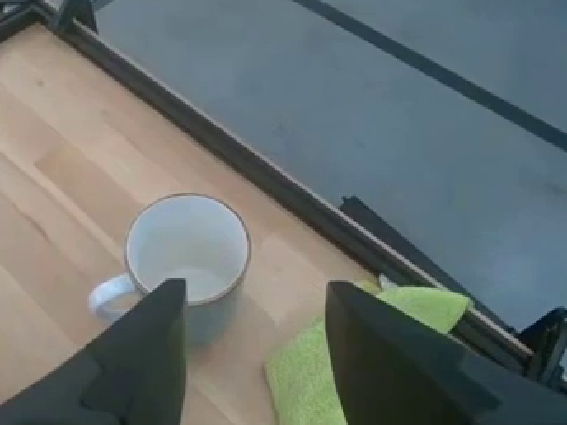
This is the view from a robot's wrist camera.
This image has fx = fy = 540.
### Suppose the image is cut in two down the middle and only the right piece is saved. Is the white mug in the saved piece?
no

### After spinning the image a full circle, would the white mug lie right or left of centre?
left

